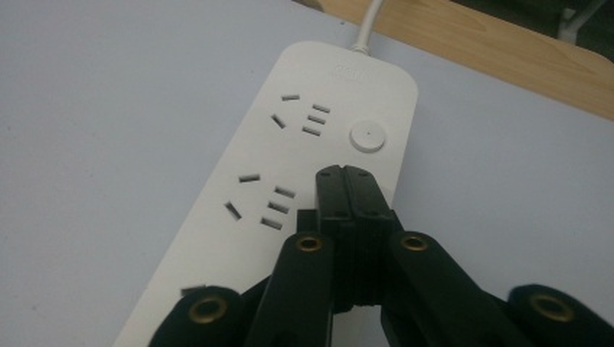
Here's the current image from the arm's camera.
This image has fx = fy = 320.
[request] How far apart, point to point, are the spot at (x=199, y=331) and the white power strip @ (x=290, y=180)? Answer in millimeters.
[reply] 69 mm
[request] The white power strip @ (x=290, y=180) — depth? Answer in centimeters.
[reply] 11.5 cm
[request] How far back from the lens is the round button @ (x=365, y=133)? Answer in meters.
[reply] 0.125 m
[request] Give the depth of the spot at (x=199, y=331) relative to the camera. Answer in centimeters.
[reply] 5.1 cm
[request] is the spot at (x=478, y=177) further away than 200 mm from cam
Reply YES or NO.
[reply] NO
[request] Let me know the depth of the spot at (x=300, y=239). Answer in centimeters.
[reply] 7.3 cm
